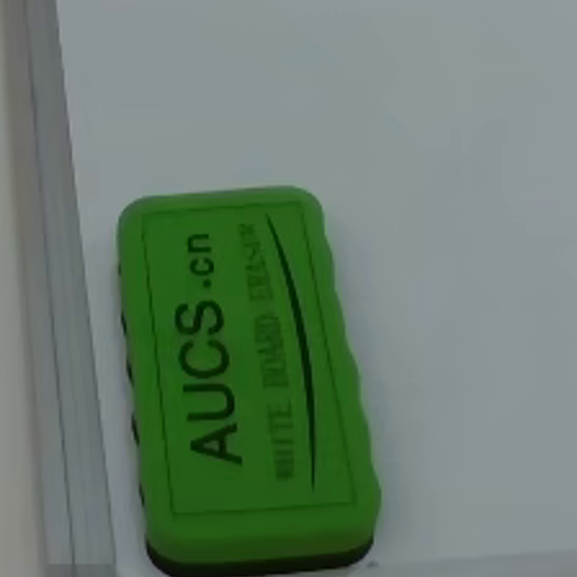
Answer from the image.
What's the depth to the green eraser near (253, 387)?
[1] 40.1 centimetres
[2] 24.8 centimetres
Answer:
[1]
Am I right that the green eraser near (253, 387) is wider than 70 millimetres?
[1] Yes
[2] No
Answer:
[2]
